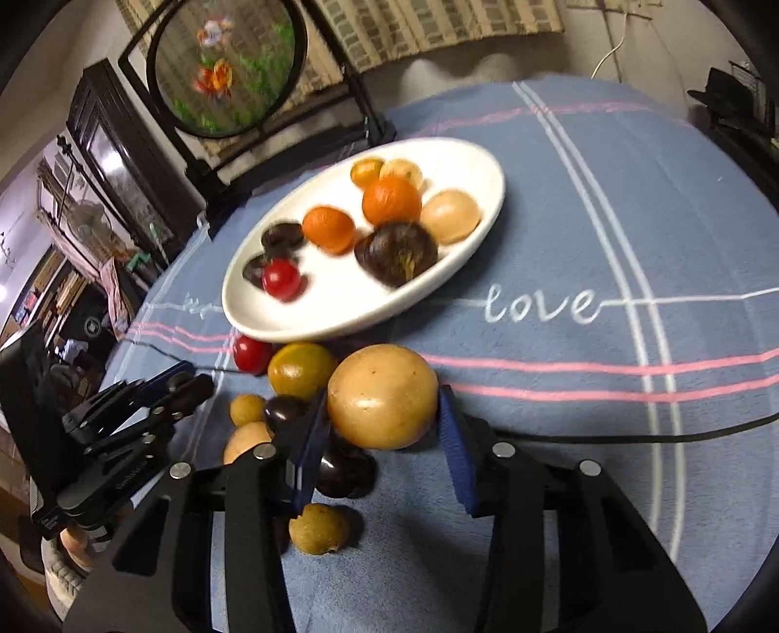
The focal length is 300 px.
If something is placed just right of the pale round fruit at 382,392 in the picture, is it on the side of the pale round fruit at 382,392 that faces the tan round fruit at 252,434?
no
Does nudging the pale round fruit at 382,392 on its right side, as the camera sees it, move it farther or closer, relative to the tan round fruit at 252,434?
closer
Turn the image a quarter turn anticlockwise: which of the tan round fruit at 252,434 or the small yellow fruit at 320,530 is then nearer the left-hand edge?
the tan round fruit
